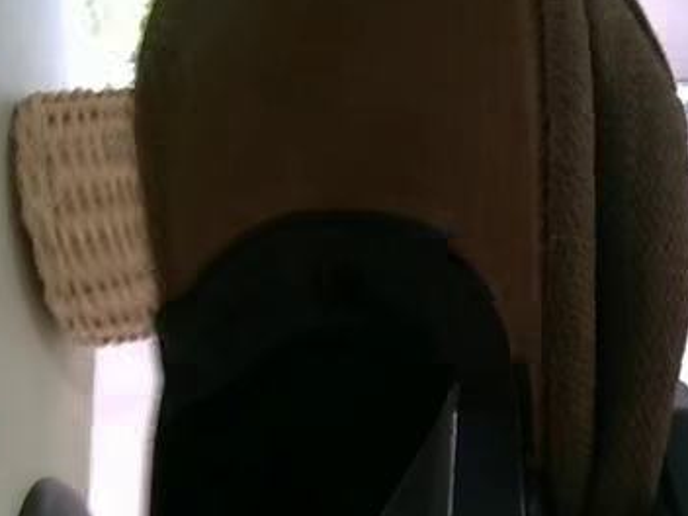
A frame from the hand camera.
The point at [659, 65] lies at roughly 2.9in from the camera.
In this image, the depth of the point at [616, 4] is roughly 3.0in.
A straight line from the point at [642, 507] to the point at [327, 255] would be 2.9in long.
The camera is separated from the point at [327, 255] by 5.0in.
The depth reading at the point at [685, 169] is 2.7in.
